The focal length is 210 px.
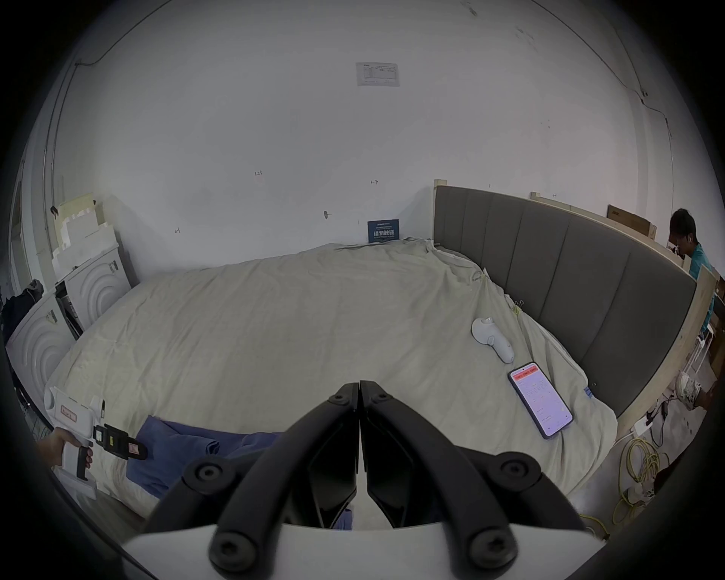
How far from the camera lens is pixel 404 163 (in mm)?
1008

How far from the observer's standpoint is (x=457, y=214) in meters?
0.81

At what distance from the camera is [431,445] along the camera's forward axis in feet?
0.17

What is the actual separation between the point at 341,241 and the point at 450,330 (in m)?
0.86

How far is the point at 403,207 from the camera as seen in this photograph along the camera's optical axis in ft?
3.69

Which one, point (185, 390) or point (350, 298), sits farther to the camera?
point (350, 298)

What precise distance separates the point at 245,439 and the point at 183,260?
135.5cm

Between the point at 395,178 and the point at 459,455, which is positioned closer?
the point at 459,455

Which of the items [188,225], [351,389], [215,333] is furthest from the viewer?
[188,225]

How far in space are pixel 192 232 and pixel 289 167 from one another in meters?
0.72

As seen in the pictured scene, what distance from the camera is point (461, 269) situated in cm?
70.5

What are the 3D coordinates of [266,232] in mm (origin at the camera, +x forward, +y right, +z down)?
(1098, -538, -323)

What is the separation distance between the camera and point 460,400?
1.077ft

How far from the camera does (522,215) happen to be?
454 mm

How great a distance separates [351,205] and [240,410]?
1.04 m

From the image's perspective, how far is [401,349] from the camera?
0.45m

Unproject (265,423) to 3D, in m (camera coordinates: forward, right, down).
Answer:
(0.311, -0.175, 0.237)

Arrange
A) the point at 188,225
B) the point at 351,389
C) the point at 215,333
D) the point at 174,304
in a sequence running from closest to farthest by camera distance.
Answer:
the point at 351,389, the point at 215,333, the point at 174,304, the point at 188,225

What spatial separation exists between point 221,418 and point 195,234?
1.20 metres

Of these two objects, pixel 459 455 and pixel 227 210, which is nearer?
pixel 459 455

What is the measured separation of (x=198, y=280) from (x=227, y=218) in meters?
0.39

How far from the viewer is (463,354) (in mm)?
416

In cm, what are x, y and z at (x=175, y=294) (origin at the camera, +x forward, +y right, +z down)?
(76.1, -88.4, 1.8)
